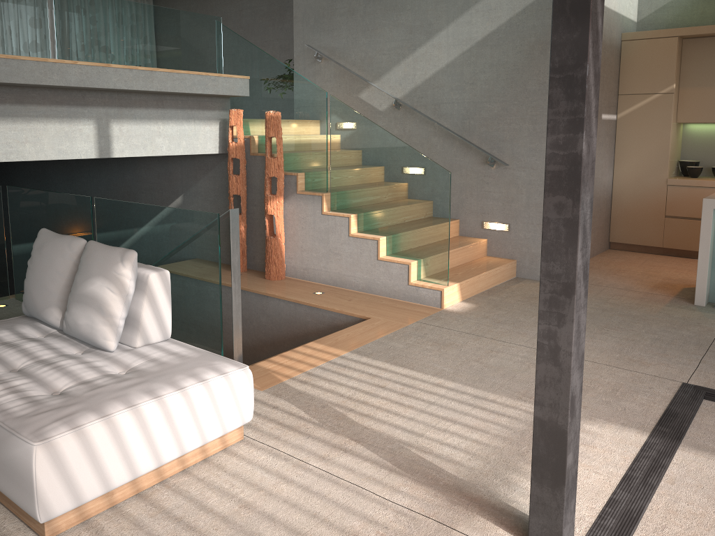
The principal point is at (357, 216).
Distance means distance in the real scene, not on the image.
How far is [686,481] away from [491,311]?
240 centimetres

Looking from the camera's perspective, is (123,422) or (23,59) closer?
(123,422)

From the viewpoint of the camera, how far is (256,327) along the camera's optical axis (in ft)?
18.6

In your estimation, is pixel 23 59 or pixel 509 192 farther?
pixel 509 192

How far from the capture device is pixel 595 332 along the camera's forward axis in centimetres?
447

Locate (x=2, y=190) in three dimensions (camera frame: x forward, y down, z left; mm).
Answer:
(9941, -420, 5720)

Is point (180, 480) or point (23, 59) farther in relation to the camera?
point (23, 59)

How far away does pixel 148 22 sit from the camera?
214 inches

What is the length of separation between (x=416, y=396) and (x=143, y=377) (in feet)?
4.85

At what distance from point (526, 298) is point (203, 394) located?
11.4 feet

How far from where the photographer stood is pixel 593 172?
2.01 metres

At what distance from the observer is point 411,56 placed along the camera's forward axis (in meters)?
6.60

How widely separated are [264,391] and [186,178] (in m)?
4.01

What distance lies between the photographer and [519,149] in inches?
235

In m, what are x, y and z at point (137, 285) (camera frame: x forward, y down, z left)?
(3.10, 0.35, 1.11)

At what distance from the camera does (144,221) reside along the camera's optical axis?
3959mm

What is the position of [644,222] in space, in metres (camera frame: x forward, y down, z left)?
(7.27, 0.08, -3.38)

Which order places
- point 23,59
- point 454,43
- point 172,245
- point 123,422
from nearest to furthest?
point 123,422
point 172,245
point 23,59
point 454,43

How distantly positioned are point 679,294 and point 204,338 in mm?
4210

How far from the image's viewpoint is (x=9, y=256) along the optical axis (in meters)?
10.1

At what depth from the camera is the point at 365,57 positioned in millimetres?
6975

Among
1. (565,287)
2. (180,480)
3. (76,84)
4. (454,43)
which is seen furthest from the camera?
(454,43)

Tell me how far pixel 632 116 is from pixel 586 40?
5.94 meters
